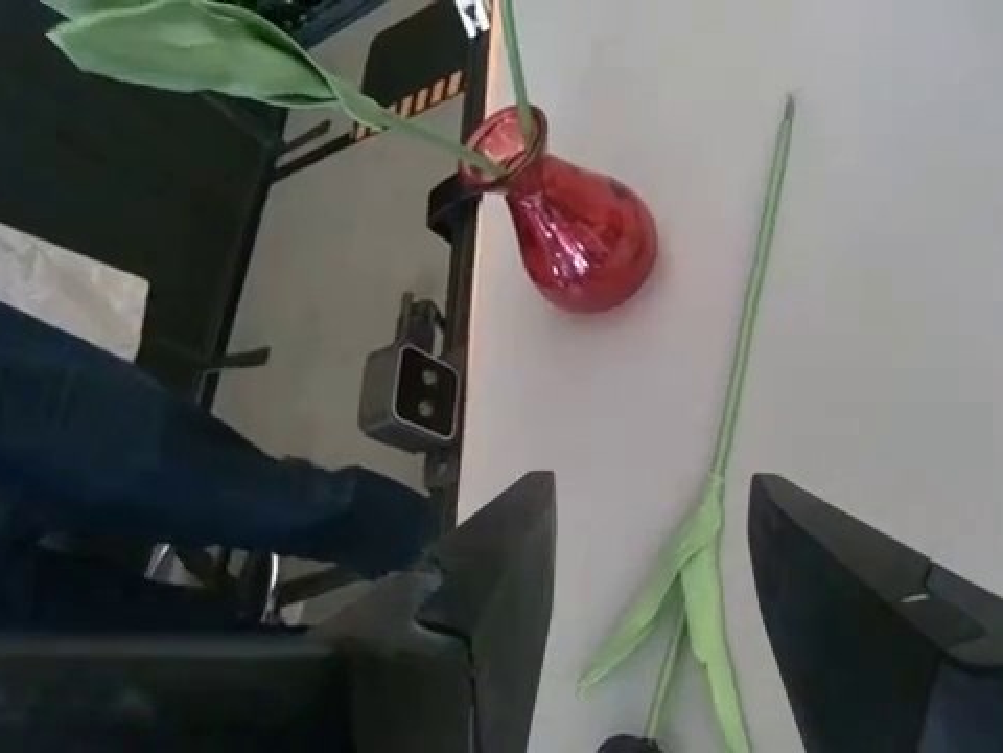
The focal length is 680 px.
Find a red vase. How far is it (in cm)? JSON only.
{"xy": [575, 226], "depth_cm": 31.3}
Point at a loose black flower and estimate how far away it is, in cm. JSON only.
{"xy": [728, 448], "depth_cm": 29.4}
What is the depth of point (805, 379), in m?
0.289
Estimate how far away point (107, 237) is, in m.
1.847
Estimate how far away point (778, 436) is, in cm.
28.6
